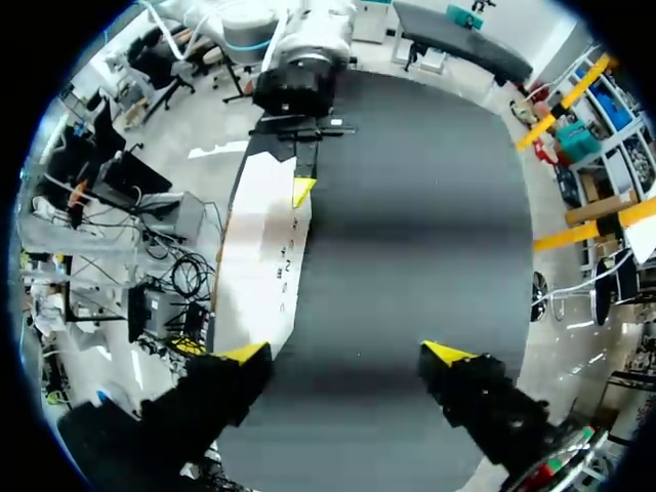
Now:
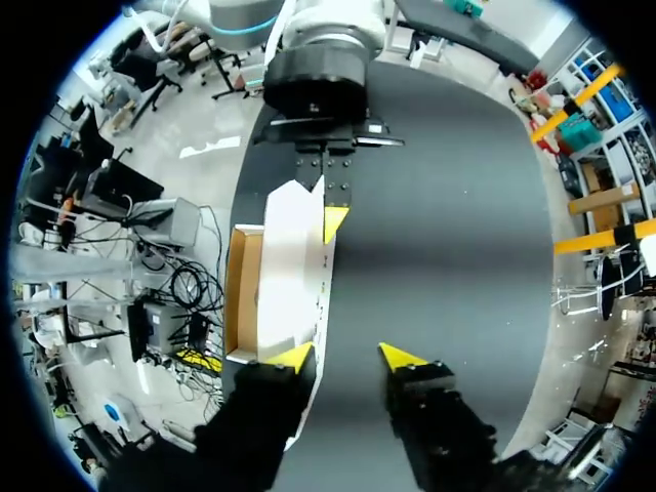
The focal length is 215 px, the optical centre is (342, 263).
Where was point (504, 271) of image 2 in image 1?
[476, 256]
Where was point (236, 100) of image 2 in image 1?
[245, 105]
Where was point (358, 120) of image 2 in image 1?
[321, 115]
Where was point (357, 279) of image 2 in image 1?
[328, 255]
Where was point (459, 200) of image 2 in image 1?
[428, 189]
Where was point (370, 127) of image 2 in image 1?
[332, 121]
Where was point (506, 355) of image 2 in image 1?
[482, 341]
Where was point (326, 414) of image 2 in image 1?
[295, 382]
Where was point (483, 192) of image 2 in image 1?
[454, 183]
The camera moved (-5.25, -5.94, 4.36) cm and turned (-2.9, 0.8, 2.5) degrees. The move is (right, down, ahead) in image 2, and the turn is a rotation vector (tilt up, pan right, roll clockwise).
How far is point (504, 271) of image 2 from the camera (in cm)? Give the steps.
In image 1: (476, 256)
Lens distortion: too large to triangulate
Estimated depth ~ 32.7 cm
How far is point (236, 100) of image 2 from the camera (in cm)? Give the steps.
In image 1: (245, 105)
Lens distortion: too large to triangulate
Estimated depth ~ 116.8 cm
